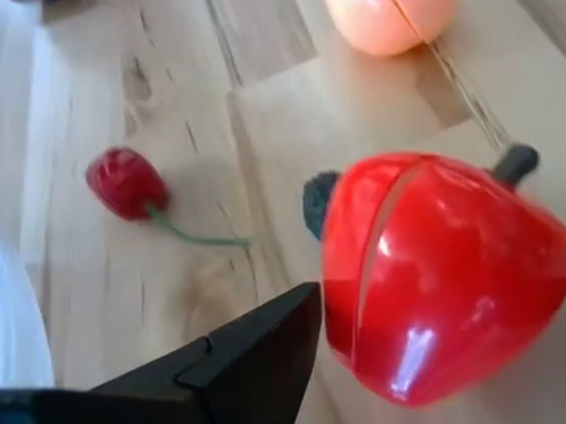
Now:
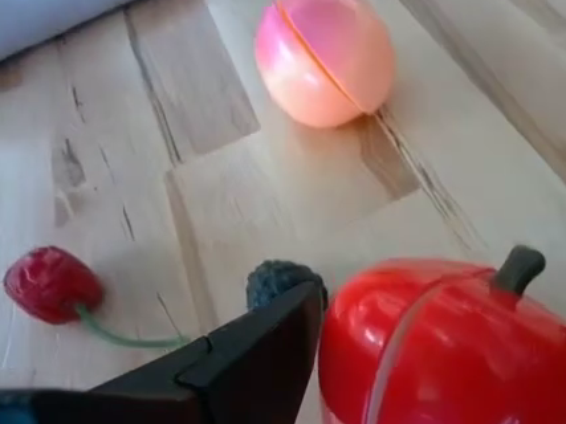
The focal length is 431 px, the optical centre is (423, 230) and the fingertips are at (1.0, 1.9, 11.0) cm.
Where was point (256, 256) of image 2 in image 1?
[310, 169]
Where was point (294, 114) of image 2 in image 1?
[354, 40]
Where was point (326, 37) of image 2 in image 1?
out of view
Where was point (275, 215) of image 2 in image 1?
[329, 135]
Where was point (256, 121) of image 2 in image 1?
[314, 49]
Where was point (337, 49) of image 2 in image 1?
out of view
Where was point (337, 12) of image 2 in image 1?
out of view
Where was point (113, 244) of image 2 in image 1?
[178, 155]
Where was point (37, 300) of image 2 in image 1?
[114, 194]
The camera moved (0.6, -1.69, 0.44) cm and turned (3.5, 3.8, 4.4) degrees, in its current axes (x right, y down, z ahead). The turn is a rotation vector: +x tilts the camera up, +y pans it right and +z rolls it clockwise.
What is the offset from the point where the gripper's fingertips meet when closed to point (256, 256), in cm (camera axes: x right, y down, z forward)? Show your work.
Match in image 1: (310, 169)
Lens distortion: small
Without the rotation = (310, 169) rotated by (-3.5, -3.8, -4.4) degrees = (276, 205)
Parallax in y = 205 - 256 = -51 px
Pixels from centre = 205 - 230 = -25 px
Depth = (focal length * move down - pixels from centre * move ahead) / parallax = (431 * (-1.69) - (-25) * 0.44) / (-51) = (-728.39 - (-11)) / (-51) = -717.39 / (-51) = 14.1 cm
Right of the camera = (x - centre x) * depth / focal length = (256 - 423) * 14.1 / 431 = -5.5 cm
Down from the camera = (y - centre y) * depth / focal length = (256 - 230) * 14.1 / 431 = 0.9 cm
Offset = (right, down, depth) - fingertips = (-5.5, 0.9, 14.1) - (1.0, 1.9, 11.0) = (-6.5, -1.0, 3.1) cm
Between the fingers? no
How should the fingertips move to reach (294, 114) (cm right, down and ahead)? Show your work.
Match in image 1: (354, 40)
Lens distortion: small
Without the rotation = (354, 40) rotated by (-3.5, -3.8, -4.4) degrees = (313, 75)
Parallax in y = 75 - 114 = -39 px
Pixels from centre = 75 - 230 = -155 px
Depth = (focal length * move down - pixels from centre * move ahead) / parallax = (431 * (-1.69) - (-155) * 0.44) / (-39) = (-728.39 - (-68.2)) / (-39) = -660.19 / (-39) = 16.9 cm
Right of the camera = (x - centre x) * depth / focal length = (294 - 423) * 16.9 / 431 = -5.1 cm
Down from the camera = (y - centre y) * depth / focal length = (114 - 230) * 16.9 / 431 = -4.5 cm
Offset = (right, down, depth) - fingertips = (-5.1, -4.5, 16.9) - (1.0, 1.9, 11.0) = (-6.1, -6.4, 5.9) cm
Between the fingers? no
